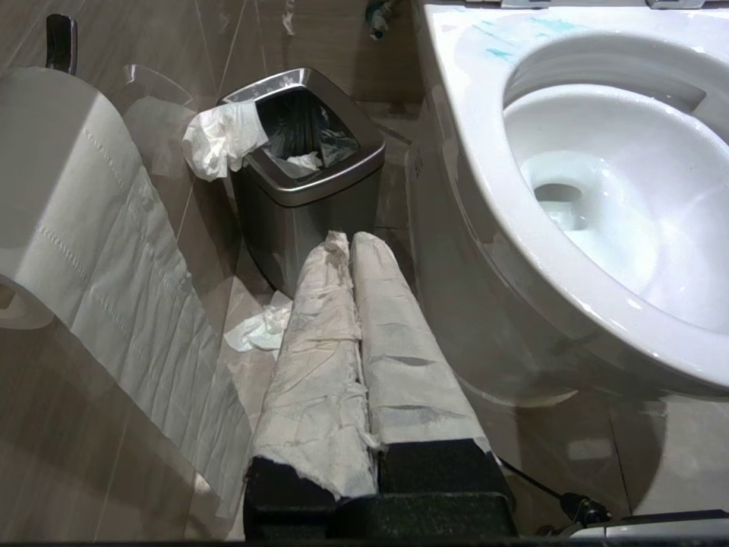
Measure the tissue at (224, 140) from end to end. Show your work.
Real size ≈ 10.7 cm
Edge pixels: (184, 155), (262, 126)
Apparent size = sqrt((262 - 184)^2 + (155 - 126)^2) = 83 px
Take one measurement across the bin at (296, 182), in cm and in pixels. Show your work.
Real size ≈ 21.7 cm
Edge pixels: (235, 195), (382, 164)
Apparent size = sqrt((382 - 235)^2 + (195 - 164)^2) = 150 px
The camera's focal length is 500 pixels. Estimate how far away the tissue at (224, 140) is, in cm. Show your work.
Depth = focal length * real size / apparent size = 500 * 10.7 / 83 = 64.5 cm
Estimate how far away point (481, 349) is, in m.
0.743
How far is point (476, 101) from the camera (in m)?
0.513
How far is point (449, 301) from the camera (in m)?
0.777
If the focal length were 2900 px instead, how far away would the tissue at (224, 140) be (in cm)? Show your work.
Depth = focal length * real size / apparent size = 2900 * 10.7 / 83 = 373.9 cm
